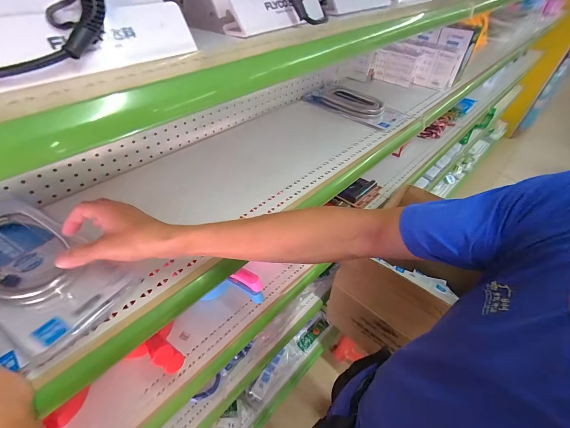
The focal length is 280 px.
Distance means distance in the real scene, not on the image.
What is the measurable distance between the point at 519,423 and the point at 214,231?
12.64 inches

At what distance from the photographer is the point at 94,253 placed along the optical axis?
32.6cm

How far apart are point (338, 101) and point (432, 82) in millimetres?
405

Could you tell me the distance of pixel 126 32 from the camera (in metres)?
0.243

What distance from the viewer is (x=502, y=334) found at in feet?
0.765

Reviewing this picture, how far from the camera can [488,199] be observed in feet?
0.968

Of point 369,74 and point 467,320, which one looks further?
point 369,74

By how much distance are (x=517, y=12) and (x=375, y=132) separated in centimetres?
178.5

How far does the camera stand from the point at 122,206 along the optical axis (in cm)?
36.9

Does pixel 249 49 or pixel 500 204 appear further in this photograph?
pixel 249 49

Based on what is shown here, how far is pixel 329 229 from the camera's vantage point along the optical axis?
0.371m

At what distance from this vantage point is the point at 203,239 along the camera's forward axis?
0.346 meters

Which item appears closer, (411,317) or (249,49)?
(249,49)

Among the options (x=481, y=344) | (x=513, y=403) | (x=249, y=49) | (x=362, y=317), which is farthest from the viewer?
(x=362, y=317)

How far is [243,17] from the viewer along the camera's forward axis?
33.4 cm

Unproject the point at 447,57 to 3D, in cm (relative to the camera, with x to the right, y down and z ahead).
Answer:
(54.3, -52.6, 92.5)

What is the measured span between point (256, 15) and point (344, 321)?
3.308 feet

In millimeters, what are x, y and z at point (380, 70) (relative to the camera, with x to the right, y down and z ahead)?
(350, -527, 1016)

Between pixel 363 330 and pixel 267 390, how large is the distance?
521mm

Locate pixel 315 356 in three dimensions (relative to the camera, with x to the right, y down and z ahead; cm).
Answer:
(15.0, 69.4, 134.2)

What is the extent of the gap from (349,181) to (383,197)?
0.460 m

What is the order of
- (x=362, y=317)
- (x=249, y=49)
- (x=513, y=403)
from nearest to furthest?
(x=513, y=403), (x=249, y=49), (x=362, y=317)

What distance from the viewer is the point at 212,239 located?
1.145ft
